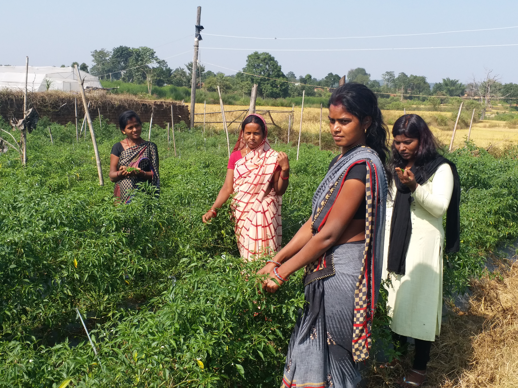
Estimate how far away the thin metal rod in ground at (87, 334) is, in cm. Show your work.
Edge pixels: (76, 307), (97, 355)
Physical span ≈ 25.6 cm
Span in pixels = √((97 − 76)² + (355 − 307)²) = 52 px
Focal length ≈ 420 px
Distance = focal length × physical span / span in pixels = 420 × 25.6 / 52 = 206.8 cm
